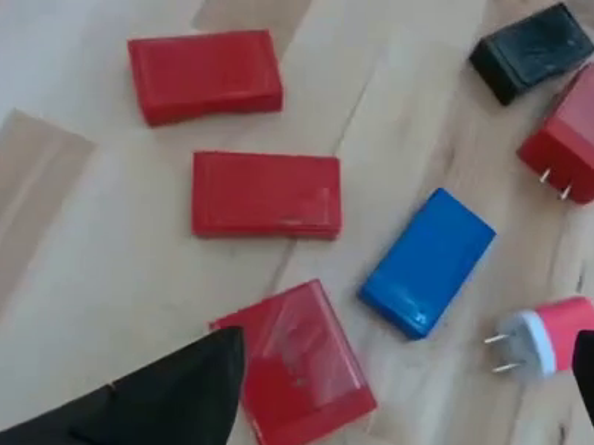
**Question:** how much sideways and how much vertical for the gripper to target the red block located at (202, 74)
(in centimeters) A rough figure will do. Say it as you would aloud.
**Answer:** eight centimetres to the left, six centimetres up

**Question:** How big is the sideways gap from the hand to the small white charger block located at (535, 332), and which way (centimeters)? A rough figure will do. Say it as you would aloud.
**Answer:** six centimetres to the right

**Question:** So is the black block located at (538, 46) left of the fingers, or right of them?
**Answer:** right

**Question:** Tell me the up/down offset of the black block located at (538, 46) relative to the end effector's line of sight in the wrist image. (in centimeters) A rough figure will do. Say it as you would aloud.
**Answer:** eight centimetres up

